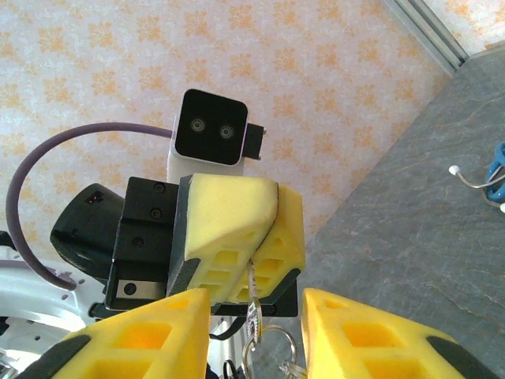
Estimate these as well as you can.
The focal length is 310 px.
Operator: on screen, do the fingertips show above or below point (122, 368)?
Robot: above
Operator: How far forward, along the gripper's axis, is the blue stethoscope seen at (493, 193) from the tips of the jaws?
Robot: 23.7 centimetres
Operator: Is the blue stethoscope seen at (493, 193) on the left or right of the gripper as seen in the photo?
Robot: right
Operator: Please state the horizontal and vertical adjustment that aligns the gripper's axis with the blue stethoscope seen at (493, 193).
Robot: right: 26.7 centimetres, down: 8.4 centimetres
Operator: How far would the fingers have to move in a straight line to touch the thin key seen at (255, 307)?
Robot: 1.5 centimetres
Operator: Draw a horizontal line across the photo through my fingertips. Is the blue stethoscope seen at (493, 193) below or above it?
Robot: above
